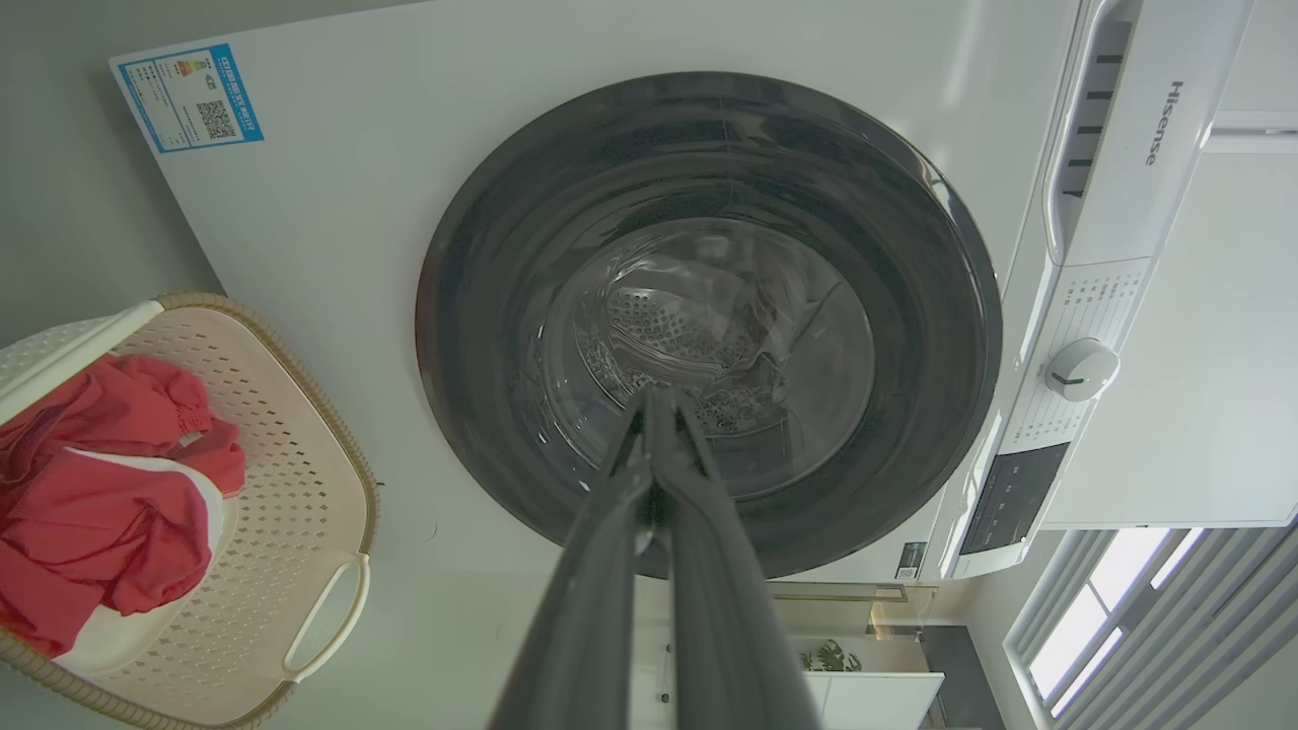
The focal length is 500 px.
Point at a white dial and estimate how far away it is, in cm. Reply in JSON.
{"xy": [1083, 366], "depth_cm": 41.5}
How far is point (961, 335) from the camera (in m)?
0.371
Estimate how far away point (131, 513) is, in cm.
32.5
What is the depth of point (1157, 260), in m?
0.384
